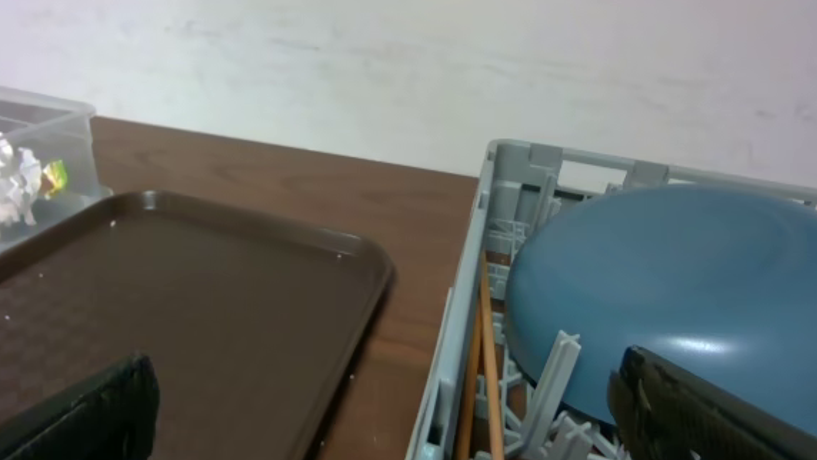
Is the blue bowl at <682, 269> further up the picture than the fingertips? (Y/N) Y.
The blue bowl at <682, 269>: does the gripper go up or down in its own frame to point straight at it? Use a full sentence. In gripper coordinates, the vertical direction toward the blue bowl at <682, 269> is down.
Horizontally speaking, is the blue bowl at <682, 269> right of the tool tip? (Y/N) Y
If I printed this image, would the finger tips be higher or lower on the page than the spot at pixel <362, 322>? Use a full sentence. In the image, the finger tips appear lower than the spot at pixel <362, 322>.
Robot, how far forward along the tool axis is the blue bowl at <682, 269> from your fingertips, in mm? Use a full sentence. The gripper's remaining advance to be level with the blue bowl at <682, 269> is 144 millimetres.
